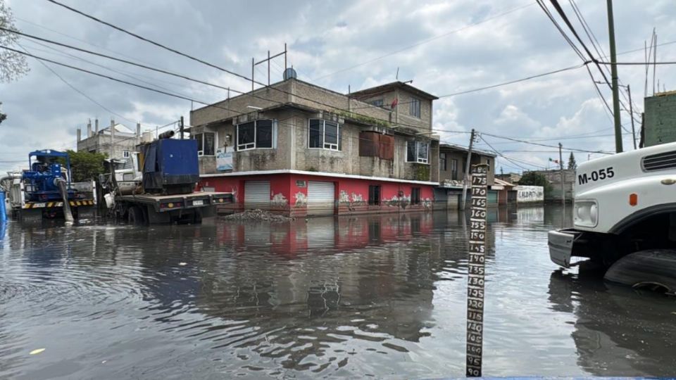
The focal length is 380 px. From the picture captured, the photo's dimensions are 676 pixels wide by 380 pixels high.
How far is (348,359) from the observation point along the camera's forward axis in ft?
10.9

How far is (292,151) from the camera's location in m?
21.4

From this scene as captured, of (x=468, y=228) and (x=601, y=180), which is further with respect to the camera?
(x=468, y=228)

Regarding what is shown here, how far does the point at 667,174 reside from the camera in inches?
174

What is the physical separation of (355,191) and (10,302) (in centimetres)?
2125

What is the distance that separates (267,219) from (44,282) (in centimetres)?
1322

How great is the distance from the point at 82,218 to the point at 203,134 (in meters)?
9.50

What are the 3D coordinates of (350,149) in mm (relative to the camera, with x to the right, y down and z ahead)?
(805, -2646, 24844)

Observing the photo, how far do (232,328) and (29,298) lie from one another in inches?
130

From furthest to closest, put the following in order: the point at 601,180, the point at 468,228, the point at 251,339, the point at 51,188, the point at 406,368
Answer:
the point at 51,188, the point at 468,228, the point at 601,180, the point at 251,339, the point at 406,368

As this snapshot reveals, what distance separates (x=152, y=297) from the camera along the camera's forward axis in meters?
5.30

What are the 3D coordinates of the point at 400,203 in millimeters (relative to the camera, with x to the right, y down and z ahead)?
(4819, 1007, 29391)

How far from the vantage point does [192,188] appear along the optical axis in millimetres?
16328

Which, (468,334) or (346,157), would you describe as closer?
(468,334)

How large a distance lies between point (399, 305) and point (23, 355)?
3.94 metres

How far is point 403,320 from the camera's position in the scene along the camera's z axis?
14.3 feet

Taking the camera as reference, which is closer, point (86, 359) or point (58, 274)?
point (86, 359)

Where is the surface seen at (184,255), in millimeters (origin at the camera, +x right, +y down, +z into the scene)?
(-3517, 1505, 8688)

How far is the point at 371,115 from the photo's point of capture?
27078 millimetres

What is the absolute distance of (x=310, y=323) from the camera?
4.24 m

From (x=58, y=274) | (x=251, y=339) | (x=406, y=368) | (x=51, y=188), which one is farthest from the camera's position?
(x=51, y=188)

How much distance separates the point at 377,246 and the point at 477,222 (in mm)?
7969

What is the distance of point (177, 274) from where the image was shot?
22.3 ft
